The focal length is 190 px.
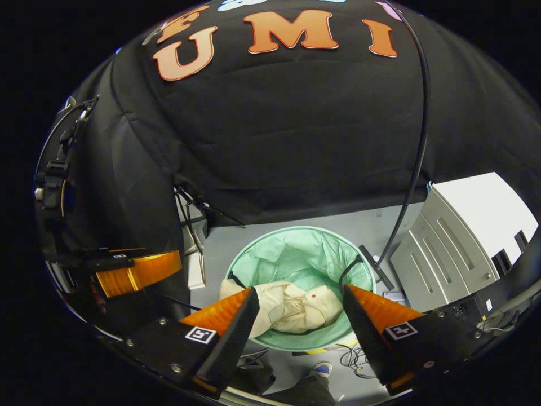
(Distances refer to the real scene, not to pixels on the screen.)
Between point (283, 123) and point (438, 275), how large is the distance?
95.5cm

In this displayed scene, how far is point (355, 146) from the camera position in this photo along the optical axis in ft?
2.586

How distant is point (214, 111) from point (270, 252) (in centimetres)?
71.3

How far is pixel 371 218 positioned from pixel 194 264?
1240 mm

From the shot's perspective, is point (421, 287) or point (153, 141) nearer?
point (421, 287)

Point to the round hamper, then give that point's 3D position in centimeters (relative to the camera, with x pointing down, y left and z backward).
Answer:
(271,254), at (18.2, -0.2, -54.9)

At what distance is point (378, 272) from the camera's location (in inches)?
29.86

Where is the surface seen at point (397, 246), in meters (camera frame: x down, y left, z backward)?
(0.286, -0.720, -0.817)

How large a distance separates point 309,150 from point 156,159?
0.813m

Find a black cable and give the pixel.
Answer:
(417, 171)

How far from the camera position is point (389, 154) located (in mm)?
793

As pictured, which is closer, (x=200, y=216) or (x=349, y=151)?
(x=349, y=151)

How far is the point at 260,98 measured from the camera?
2.166 feet

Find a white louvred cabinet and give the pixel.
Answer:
[463,231]

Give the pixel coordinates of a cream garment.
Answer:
(294,307)

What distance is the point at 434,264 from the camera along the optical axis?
0.410 metres

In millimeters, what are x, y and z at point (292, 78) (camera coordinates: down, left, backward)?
(-595, -68, -580)

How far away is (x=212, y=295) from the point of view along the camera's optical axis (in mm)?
916

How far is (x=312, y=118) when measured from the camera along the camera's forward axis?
712mm

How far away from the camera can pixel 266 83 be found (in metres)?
0.605

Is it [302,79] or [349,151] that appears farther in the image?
[349,151]
